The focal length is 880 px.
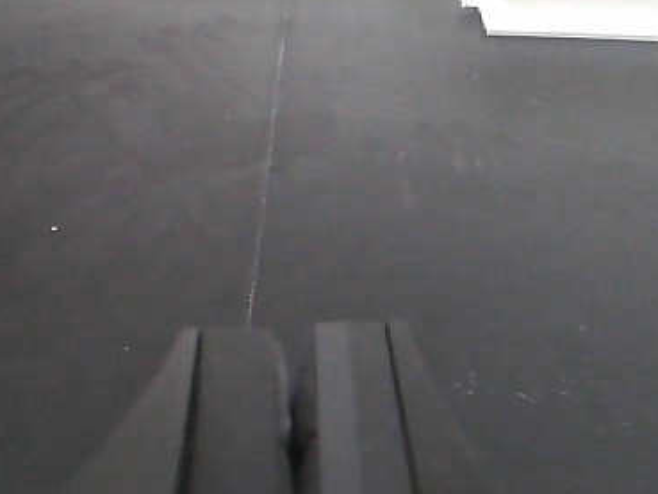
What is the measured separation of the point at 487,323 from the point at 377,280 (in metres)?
0.049

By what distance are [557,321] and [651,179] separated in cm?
13.4

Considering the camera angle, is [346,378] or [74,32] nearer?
[346,378]

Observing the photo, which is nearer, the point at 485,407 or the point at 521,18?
the point at 485,407

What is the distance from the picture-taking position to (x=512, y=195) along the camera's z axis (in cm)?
43.3

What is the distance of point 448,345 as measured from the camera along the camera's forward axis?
1.134 feet

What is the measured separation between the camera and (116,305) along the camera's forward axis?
1.156 ft

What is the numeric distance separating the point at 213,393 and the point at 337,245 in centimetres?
29.5

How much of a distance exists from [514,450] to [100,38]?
0.381 meters

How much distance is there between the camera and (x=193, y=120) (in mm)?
474

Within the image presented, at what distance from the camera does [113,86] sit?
19.71 inches

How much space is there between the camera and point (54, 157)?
0.437 metres

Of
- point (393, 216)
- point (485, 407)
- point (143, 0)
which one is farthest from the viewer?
point (143, 0)

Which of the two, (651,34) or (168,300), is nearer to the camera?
(168,300)

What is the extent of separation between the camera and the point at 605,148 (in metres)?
0.475

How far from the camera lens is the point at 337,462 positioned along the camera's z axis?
8.8cm

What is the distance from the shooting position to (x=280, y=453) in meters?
0.091

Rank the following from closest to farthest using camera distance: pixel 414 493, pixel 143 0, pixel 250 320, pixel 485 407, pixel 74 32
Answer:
pixel 414 493 < pixel 485 407 < pixel 250 320 < pixel 74 32 < pixel 143 0

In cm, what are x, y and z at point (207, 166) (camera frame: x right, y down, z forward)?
(-6.1, -4.0, 43.8)

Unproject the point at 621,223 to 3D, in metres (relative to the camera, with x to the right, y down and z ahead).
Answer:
(0.137, -0.011, 0.421)

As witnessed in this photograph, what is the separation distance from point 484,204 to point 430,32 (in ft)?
0.667

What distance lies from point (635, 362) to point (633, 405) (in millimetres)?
23

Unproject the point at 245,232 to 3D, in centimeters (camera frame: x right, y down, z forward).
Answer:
(-3.8, -0.6, 39.5)
